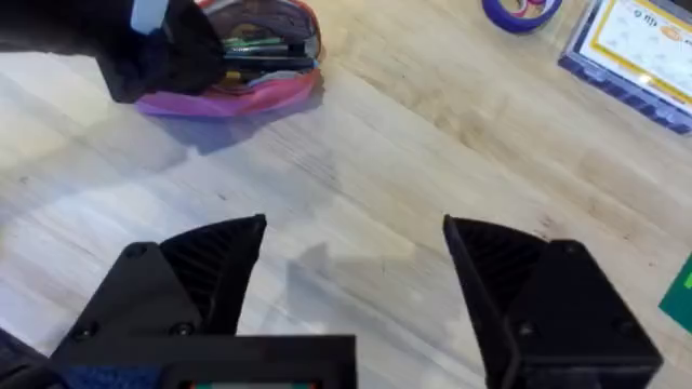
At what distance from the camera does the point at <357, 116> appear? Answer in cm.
The camera is separated from the point at <357, 116> by 48.2 centimetres.

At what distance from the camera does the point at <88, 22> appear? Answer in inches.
The point at <88, 22> sits 9.8 inches from the camera.

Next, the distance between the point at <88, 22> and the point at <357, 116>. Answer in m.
A string stretched from the point at <88, 22> to the point at <357, 116> would measure 0.292 metres.

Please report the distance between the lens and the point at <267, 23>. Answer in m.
The depth of the point at <267, 23> is 0.438 metres.

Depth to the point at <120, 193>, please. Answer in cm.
Measured from the camera, the point at <120, 193> is 44.7 centimetres away.

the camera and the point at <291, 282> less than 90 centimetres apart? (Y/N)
Y

